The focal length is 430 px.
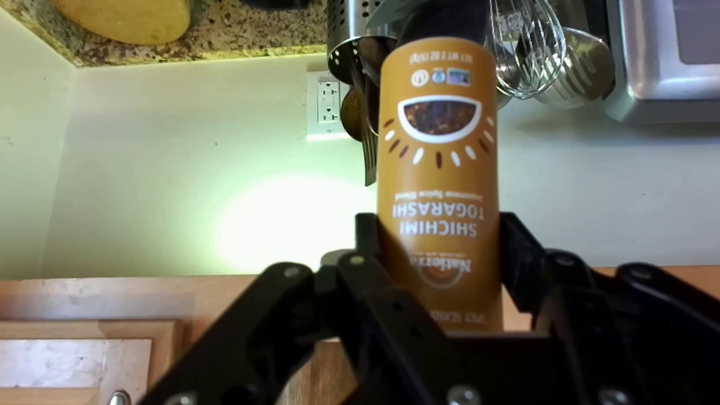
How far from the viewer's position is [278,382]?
0.105 meters

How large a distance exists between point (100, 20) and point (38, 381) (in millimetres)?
561

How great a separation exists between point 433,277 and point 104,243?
2.066 feet

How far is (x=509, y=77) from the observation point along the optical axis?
1.604 feet

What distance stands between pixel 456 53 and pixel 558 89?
39.3 cm

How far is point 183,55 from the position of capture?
0.680 m

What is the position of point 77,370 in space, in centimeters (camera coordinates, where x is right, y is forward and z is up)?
(-16.1, 24.3, -9.6)

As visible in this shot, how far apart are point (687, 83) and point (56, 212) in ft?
2.754

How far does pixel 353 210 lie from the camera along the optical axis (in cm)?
60.0

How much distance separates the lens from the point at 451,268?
0.459 ft

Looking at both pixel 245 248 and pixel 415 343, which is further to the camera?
pixel 245 248

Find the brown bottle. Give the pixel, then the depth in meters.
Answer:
(439, 174), 0.146 meters

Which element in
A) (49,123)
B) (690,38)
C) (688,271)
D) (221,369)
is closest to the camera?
(221,369)

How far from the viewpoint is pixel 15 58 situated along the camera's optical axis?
591mm

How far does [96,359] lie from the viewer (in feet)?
0.797

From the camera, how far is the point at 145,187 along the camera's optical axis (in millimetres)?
641

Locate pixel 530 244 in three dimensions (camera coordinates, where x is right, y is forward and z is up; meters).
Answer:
(0.056, 0.139, -0.014)
